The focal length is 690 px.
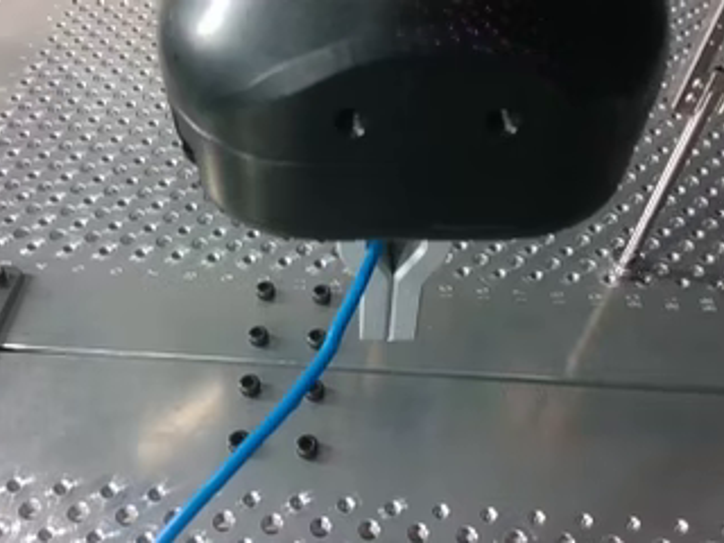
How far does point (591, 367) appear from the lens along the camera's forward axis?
1.131ft

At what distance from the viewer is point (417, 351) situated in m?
0.344

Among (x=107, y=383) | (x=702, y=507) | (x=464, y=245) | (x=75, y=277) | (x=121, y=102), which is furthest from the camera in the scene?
(x=121, y=102)

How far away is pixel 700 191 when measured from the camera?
1.449 feet

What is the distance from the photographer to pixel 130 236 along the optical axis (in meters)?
0.389

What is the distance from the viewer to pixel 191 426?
30.9 cm

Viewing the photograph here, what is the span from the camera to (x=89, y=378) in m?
0.322

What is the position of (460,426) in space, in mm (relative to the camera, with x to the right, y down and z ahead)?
(45, 72, 317)

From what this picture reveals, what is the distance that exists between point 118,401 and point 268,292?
92mm

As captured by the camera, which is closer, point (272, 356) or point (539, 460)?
point (539, 460)

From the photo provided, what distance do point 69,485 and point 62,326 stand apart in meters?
0.088

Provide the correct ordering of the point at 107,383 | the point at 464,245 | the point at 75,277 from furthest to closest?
the point at 464,245
the point at 75,277
the point at 107,383

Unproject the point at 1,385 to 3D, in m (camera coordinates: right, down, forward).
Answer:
(-0.169, 0.054, 0.316)

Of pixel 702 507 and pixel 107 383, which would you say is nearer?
pixel 702 507

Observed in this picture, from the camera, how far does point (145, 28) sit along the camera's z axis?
1.788 feet

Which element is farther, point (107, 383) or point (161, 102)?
point (161, 102)

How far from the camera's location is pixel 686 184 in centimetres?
44.6

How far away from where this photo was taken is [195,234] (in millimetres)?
392

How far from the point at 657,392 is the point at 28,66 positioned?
466 millimetres

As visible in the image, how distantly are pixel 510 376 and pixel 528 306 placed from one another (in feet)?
0.159

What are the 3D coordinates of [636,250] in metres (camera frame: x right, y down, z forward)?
(0.148, -0.011, 0.378)

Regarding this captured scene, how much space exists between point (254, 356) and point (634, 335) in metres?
0.195

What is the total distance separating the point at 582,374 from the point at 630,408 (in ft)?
0.086
